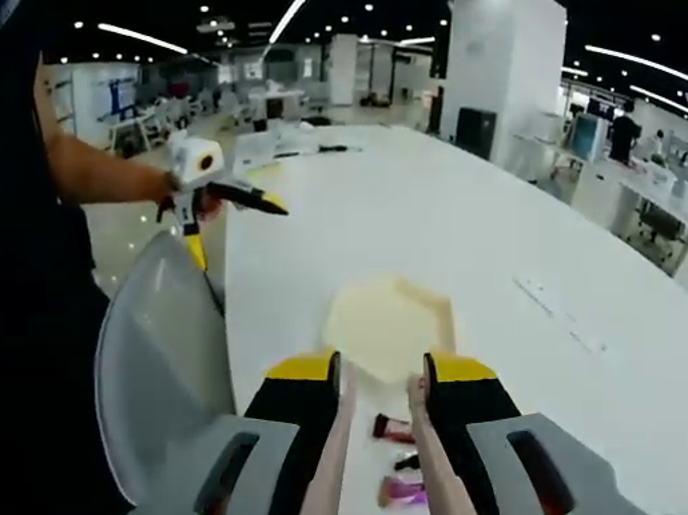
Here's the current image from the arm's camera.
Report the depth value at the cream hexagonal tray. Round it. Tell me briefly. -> The depth is 18 inches.
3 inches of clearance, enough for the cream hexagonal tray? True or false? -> false
